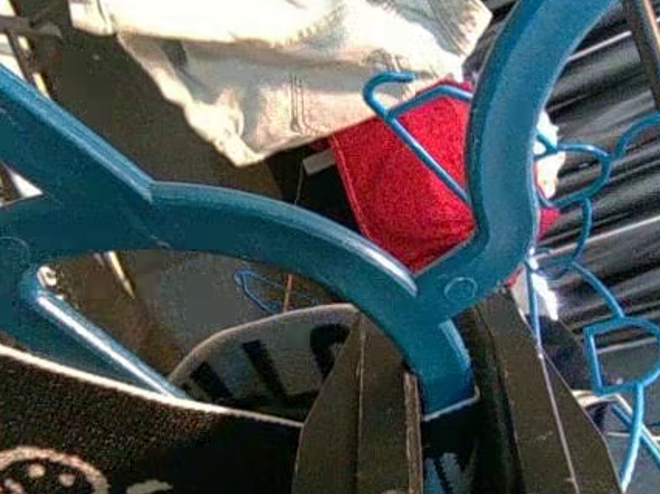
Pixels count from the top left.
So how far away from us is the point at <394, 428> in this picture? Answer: About 7.1 cm
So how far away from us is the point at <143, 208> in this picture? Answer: About 7.2 cm
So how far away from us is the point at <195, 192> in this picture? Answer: About 7.2 cm
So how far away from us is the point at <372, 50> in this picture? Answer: About 48.4 cm
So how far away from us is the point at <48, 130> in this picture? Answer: About 6.7 cm
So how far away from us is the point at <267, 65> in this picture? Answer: About 52.3 cm
